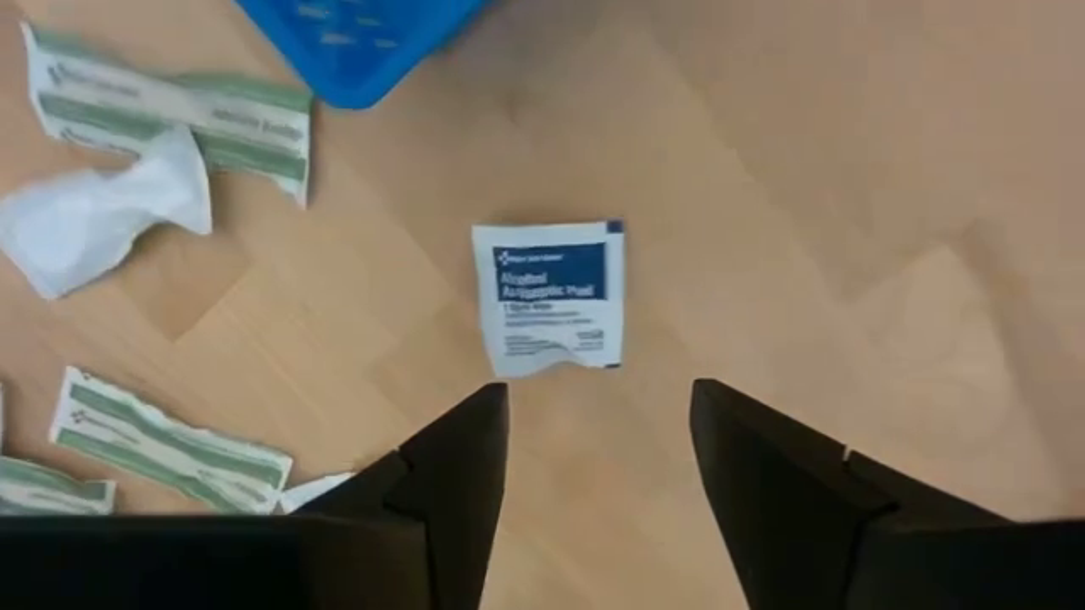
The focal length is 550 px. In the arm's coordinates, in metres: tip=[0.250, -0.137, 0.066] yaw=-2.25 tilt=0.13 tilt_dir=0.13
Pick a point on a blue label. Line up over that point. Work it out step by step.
Blue label: at (546, 295)
Where the gripper would land: (604, 307)
Offset right in the image ≈ -0.019 m
Offset up in the image ≈ 0.004 m
Image right, in the arm's axes = (cos(yaw), sin(yaw)) = (cos(-2.25), sin(-2.25)) = (-0.628, -0.778)
Image up, in the arm's axes = (-sin(yaw), cos(yaw)) = (0.778, -0.628)
Move = offset right * image right + offset up * image up = -0.019 * (-0.628, -0.778) + 0.004 * (0.778, -0.628) = (0.015, 0.012) m
New position = tip + move = (0.250, -0.137) + (0.015, 0.012) = (0.265, -0.125) m
Distance to move = sqrt(0.015^2 + 0.012^2) = 0.019 m
Lined up to begin with (within 0.02 m)? 0.019 < 0.02, so yes
